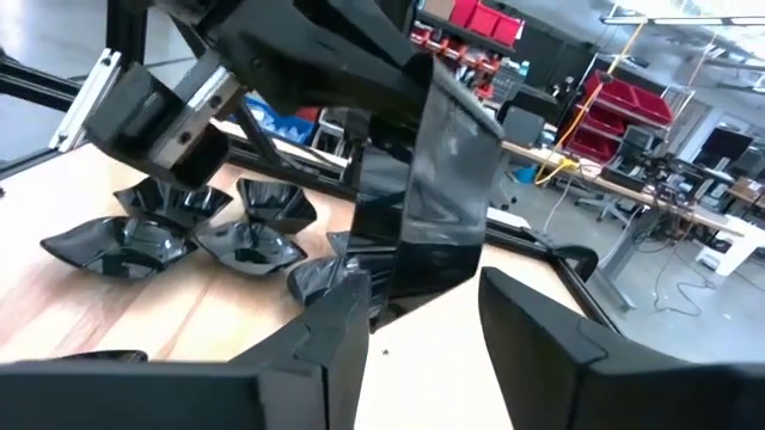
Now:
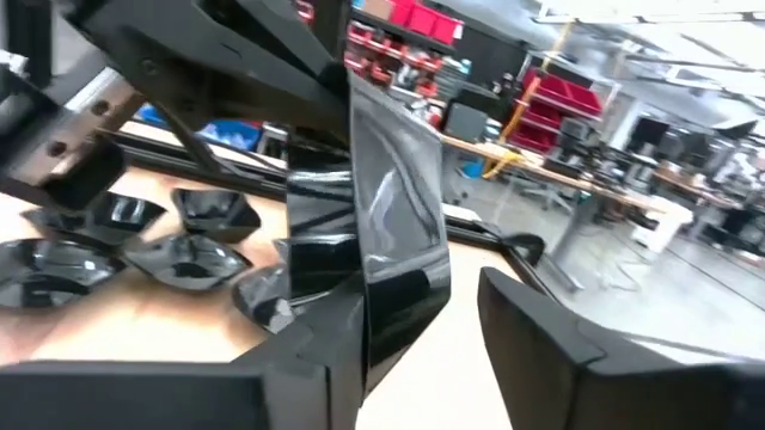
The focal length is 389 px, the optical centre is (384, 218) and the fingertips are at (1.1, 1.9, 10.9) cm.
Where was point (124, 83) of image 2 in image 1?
[234, 79]
